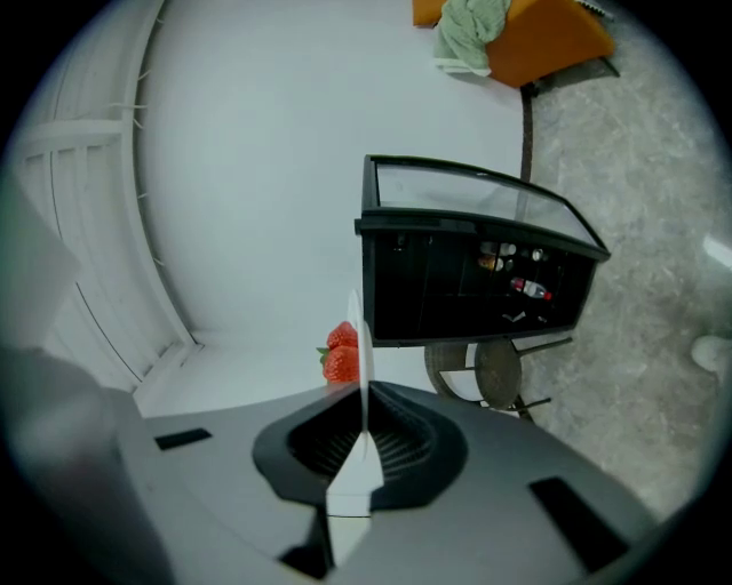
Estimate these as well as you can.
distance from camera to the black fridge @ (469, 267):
731mm
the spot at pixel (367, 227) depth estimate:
348mm
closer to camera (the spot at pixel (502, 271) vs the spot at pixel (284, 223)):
the spot at pixel (502, 271)
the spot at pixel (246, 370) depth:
1086mm
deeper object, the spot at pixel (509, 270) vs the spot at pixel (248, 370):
the spot at pixel (248, 370)
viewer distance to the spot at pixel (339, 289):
1104mm
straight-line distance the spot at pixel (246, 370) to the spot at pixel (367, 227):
1383mm
